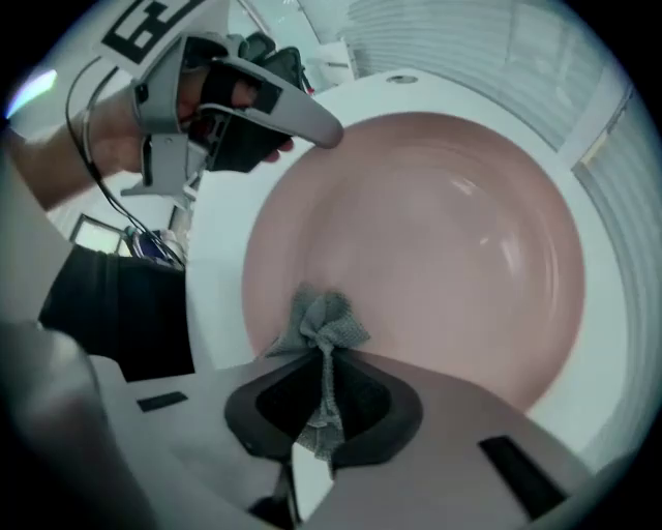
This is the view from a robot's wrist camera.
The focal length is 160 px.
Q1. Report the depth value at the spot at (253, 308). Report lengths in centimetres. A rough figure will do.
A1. The depth is 11 cm.

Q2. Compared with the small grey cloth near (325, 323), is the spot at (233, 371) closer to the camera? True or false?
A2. true

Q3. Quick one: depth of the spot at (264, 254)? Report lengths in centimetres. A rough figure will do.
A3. I'd say 12 cm.

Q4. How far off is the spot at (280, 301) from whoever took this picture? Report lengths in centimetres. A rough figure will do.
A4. 12 cm, roughly.

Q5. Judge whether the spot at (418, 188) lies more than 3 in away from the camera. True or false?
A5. true

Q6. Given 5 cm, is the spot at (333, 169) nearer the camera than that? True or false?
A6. false

